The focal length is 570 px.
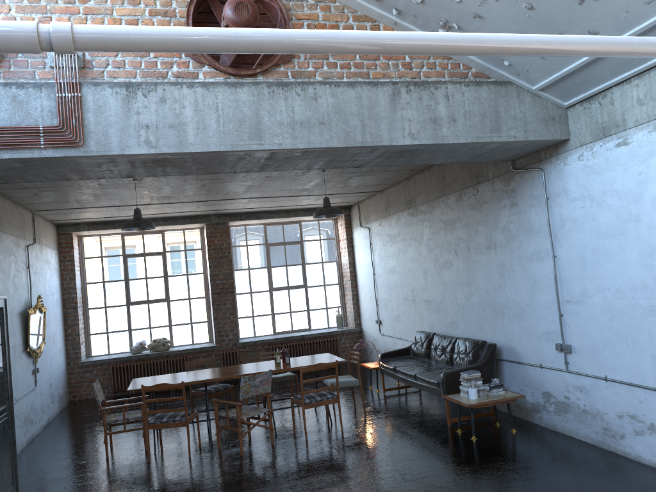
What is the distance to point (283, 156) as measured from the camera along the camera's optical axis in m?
5.83

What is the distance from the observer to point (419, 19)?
5.74 metres

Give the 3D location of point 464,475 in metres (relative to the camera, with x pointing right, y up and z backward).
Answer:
(1.39, -2.35, -5.80)

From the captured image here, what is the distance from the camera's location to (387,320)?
40.6 ft

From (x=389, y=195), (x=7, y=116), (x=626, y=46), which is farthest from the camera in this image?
(x=389, y=195)

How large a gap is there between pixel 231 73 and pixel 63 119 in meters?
1.57

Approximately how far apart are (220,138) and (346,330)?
935 cm

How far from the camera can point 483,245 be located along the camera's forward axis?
8287 mm

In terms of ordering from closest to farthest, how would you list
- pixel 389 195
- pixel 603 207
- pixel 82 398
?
pixel 603 207 < pixel 389 195 < pixel 82 398

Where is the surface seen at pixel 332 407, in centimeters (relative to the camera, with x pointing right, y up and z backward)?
(7, -268, -940)

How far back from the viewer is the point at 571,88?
599 centimetres

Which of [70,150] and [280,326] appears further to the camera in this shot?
[280,326]

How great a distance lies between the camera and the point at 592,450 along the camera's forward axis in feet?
20.3

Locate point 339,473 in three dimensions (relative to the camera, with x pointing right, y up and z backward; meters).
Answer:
(0.13, -2.49, -6.21)

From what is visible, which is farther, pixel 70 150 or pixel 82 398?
pixel 82 398

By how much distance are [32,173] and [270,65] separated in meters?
2.54

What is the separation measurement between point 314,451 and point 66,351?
7.76m

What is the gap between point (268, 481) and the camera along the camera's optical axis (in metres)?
6.19

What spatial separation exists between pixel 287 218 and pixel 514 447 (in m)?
8.59

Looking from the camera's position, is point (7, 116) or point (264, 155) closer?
point (7, 116)

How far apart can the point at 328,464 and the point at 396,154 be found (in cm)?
362

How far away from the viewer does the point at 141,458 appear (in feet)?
24.7

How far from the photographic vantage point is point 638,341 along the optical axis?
5625 millimetres
